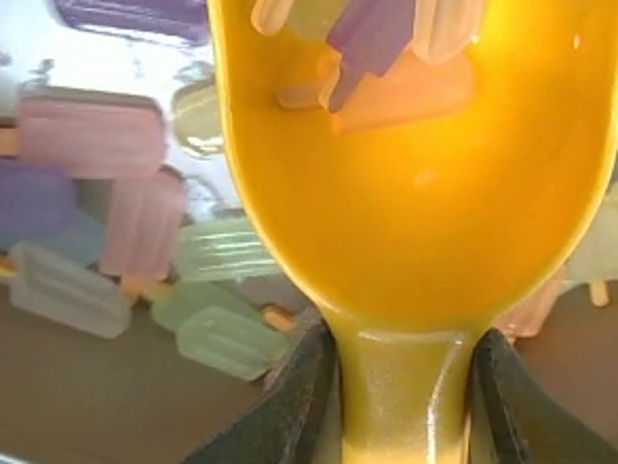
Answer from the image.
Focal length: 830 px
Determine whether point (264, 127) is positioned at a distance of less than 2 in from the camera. No
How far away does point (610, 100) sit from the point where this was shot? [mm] 110 mm
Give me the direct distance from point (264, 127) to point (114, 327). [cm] 8.5 cm
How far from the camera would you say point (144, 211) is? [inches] 7.4 in
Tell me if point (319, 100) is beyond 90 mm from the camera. Yes
